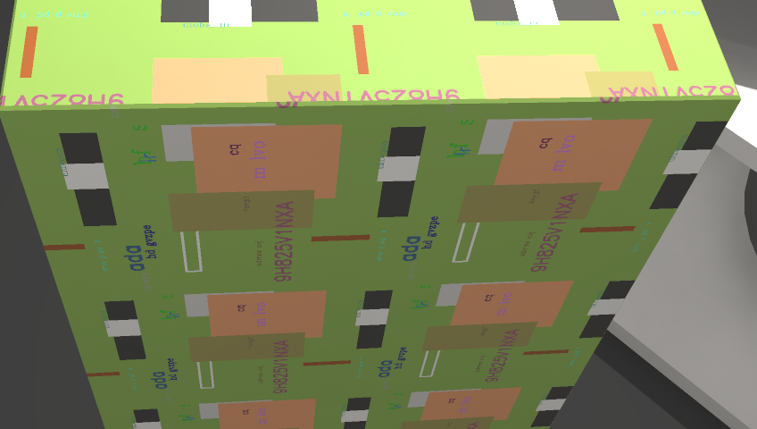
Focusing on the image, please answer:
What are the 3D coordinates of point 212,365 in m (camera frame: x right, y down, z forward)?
(-0.058, 0.052, 0.345)

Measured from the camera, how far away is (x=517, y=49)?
0.834 ft

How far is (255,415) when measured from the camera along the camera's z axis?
383 millimetres

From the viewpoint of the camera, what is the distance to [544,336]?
0.352 m

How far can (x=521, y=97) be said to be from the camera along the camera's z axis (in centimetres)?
24.5

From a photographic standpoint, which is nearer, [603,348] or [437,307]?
[437,307]

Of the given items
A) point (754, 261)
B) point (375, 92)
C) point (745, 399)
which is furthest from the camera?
point (754, 261)

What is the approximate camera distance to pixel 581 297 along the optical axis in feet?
1.085

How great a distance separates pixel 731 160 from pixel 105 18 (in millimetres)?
482

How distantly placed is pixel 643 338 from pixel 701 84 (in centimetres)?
31.9

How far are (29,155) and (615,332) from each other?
394 mm

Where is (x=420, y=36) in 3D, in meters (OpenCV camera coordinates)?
(0.011, -0.046, 0.254)

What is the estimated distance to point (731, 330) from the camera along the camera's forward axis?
0.557 meters

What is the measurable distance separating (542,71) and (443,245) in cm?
6.7

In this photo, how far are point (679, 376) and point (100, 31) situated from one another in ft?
1.312

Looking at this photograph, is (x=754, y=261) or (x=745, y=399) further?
(x=754, y=261)

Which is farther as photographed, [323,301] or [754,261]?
[754,261]

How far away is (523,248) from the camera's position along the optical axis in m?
0.301

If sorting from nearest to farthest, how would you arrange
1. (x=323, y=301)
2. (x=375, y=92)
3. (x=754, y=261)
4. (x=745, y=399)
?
(x=375, y=92) → (x=323, y=301) → (x=745, y=399) → (x=754, y=261)

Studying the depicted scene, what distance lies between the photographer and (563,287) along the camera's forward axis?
12.75 inches

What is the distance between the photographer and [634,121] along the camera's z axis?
0.839 ft

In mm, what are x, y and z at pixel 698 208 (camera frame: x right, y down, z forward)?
(195, -4, 605)

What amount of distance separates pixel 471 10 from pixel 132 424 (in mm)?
214
